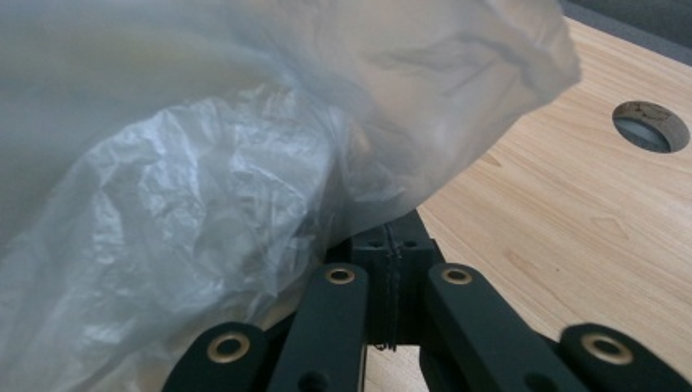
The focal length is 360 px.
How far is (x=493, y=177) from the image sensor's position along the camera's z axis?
0.236 meters

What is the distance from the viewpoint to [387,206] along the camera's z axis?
9.7 cm

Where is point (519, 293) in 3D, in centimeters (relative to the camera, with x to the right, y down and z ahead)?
(9.7, 5.4, 19.7)

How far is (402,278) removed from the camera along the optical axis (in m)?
0.080

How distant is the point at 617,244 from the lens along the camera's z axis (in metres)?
0.209

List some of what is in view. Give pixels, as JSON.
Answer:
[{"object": "bag", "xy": [188, 196]}]

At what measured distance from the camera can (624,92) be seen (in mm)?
271

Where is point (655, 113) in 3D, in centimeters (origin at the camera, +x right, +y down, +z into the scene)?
(23.0, -6.1, 26.1)

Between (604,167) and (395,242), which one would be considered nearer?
(395,242)

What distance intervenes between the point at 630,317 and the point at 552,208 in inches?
2.77

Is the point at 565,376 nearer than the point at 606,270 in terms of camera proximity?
Yes

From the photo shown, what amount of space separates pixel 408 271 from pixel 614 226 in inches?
7.97

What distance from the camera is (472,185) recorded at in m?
0.233

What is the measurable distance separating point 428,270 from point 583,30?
13.60 inches

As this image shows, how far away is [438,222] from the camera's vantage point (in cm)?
22.0

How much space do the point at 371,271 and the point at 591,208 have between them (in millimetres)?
205

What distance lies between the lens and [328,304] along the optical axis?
0.062m

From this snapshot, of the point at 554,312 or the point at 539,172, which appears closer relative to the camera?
the point at 554,312
